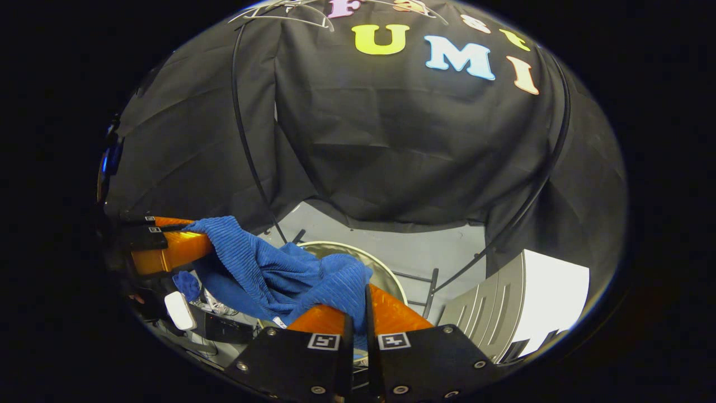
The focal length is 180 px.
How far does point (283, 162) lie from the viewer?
95.4cm

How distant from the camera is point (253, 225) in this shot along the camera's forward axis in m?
0.90

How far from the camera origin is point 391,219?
43.32 inches

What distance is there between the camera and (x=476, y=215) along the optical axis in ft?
3.31

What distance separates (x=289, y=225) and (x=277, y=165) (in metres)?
0.42

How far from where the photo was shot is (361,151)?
0.84m

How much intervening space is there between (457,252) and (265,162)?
1.28 meters

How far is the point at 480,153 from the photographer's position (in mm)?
711

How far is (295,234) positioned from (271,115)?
0.81 metres

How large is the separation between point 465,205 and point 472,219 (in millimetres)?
177

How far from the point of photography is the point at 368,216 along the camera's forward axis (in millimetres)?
1108

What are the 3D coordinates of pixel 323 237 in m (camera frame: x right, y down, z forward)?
(-0.209, 0.208, 1.011)

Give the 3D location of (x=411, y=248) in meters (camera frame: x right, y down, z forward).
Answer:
(0.304, 0.280, 0.978)

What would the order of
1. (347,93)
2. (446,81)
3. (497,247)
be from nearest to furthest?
(446,81) < (347,93) < (497,247)

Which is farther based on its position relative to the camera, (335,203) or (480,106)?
(335,203)

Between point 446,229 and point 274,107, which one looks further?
point 446,229

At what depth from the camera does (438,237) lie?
1023 millimetres
